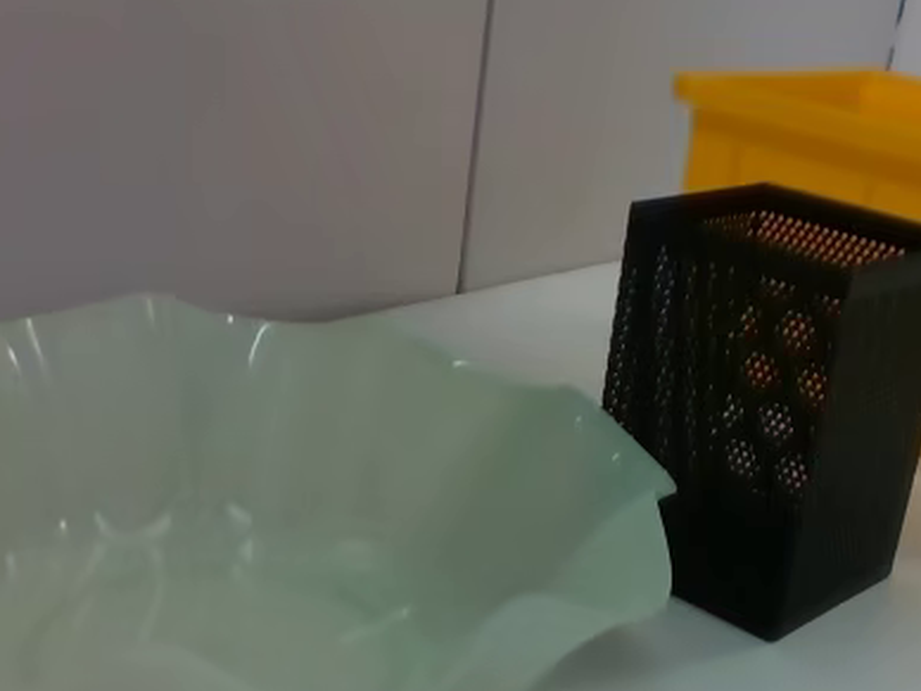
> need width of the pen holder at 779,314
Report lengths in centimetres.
9.6
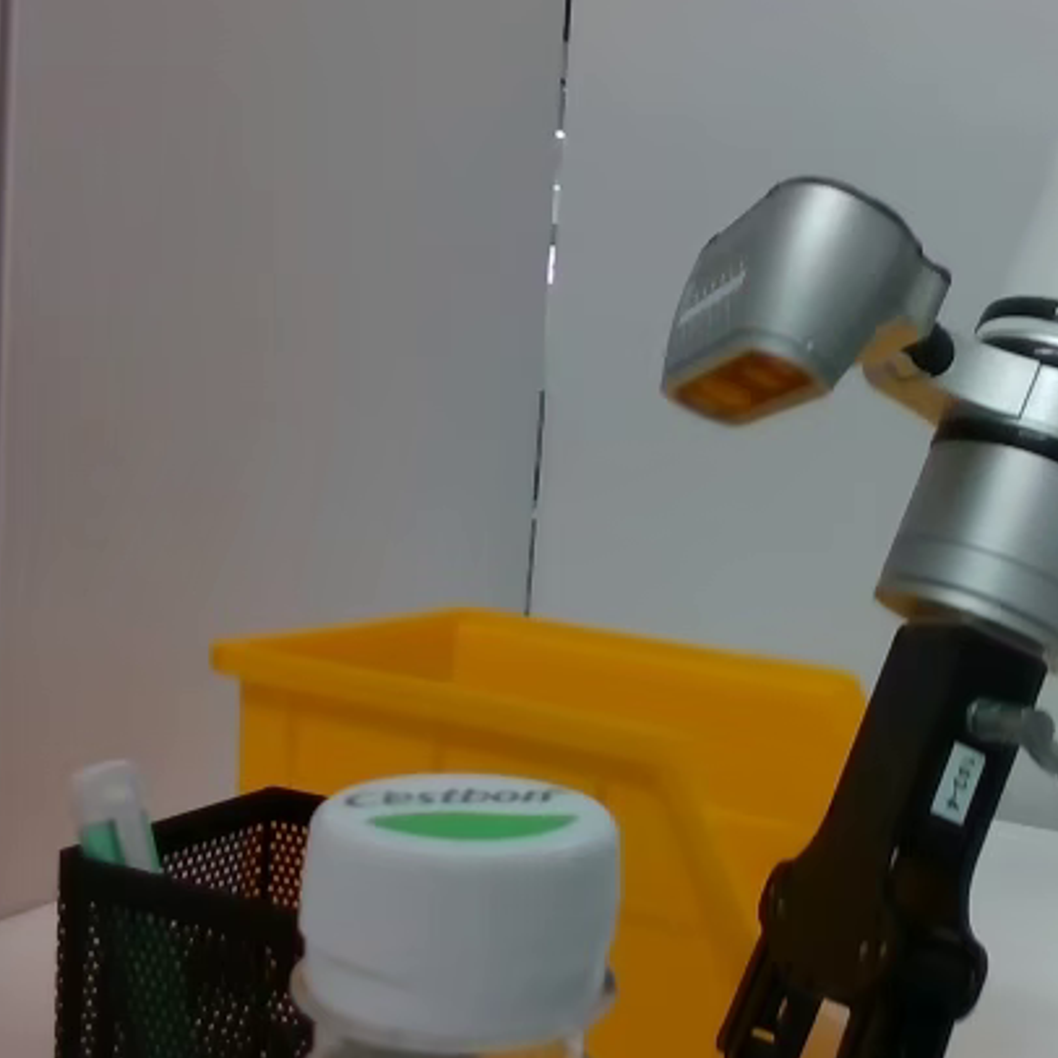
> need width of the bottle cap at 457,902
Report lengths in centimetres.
3.1
